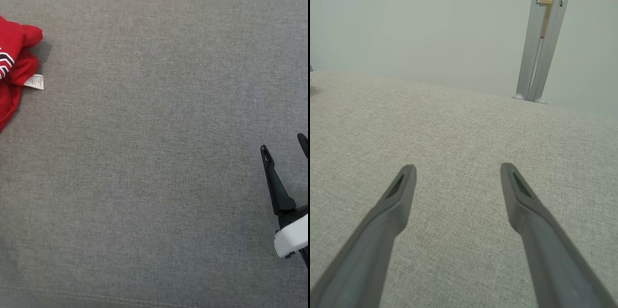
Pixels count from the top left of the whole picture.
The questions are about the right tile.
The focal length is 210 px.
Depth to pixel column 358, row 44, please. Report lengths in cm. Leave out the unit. 73.9
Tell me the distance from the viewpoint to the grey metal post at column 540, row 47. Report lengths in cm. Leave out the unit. 53.8
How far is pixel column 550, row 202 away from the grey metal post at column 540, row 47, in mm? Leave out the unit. 484
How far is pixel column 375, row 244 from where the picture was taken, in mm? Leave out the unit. 64
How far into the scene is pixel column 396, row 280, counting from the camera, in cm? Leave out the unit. 14.0
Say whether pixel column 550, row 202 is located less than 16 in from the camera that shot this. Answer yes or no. yes
